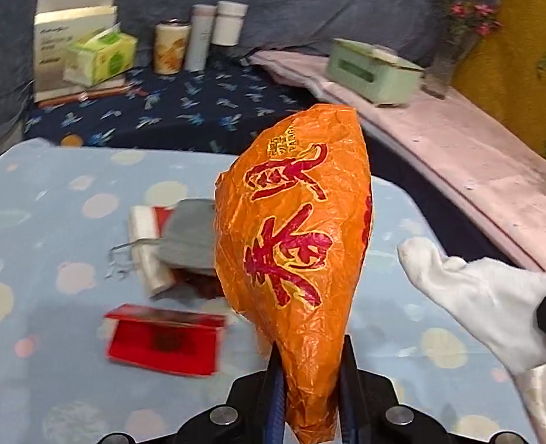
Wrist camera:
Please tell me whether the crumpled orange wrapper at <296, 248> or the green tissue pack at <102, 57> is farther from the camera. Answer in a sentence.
Depth comparison of the crumpled orange wrapper at <296, 248> and the green tissue pack at <102, 57>: the farther is the green tissue pack.
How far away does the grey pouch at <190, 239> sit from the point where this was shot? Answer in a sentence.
Looking through the camera, the grey pouch at <190, 239> is about 28.8 cm away.
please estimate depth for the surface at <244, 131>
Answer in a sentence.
Seen from the camera, the surface at <244, 131> lies at a depth of 74.4 cm.
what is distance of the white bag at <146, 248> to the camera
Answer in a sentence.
The white bag at <146, 248> has a depth from the camera of 30.3 cm.
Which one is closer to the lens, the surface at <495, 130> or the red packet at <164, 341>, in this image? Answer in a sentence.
Checking the surface at <495, 130> against the red packet at <164, 341>, the one with less depth is the red packet at <164, 341>.
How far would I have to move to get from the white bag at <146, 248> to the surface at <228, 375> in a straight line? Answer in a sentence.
Measured in 3D, the distance from the white bag at <146, 248> to the surface at <228, 375> is 12.9 cm.
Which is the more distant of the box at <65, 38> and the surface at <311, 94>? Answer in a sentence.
As for the box at <65, 38> and the surface at <311, 94>, the farther away is the surface at <311, 94>.
